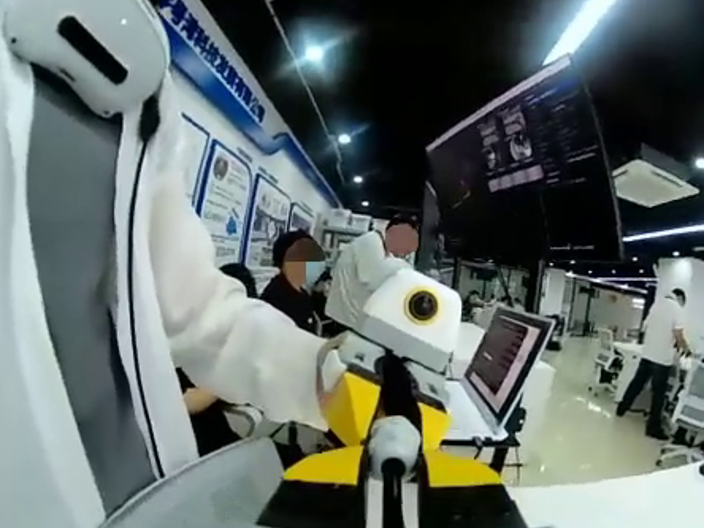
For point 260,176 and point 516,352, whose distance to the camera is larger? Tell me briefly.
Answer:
The farther one is point 260,176.
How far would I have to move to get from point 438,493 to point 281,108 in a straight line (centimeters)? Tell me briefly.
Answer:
~317 cm
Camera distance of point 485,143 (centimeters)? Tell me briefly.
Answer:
Around 66 cm.
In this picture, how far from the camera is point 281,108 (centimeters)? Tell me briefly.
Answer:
It's roughly 278 cm from the lens.
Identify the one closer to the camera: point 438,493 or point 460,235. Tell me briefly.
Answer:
That would be point 438,493.
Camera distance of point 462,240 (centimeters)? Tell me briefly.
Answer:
Roughly 86 cm.
